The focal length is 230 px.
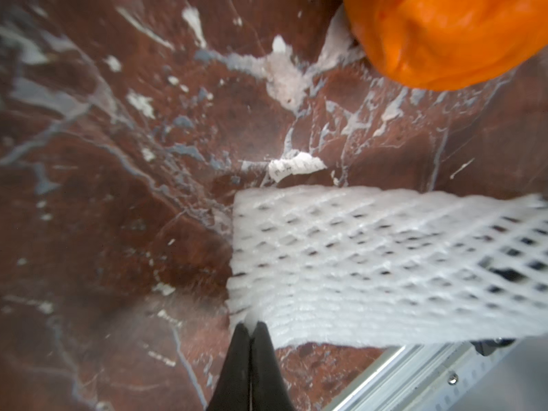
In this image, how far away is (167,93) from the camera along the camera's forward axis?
0.073 m

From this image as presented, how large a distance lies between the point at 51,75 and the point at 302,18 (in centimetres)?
8.2

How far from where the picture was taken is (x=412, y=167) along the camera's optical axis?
5.03 inches

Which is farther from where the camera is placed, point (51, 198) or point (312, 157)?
point (312, 157)

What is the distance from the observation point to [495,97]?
13.6 centimetres

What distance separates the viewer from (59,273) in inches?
2.97

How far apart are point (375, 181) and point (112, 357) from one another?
143 mm

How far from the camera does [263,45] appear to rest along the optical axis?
0.266ft

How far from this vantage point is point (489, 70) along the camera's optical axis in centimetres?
7.5

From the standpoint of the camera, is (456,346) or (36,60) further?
(456,346)

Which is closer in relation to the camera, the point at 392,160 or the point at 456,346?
the point at 392,160

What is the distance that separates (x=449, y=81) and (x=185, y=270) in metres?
0.111

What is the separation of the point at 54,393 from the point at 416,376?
0.241 m

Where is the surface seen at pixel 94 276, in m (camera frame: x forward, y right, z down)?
(0.080, -0.068, 0.025)

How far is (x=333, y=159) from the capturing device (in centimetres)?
10.7

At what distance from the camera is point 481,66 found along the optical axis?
0.072 m

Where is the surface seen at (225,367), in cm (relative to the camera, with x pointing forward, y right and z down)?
(7.0, -1.5, 4.7)
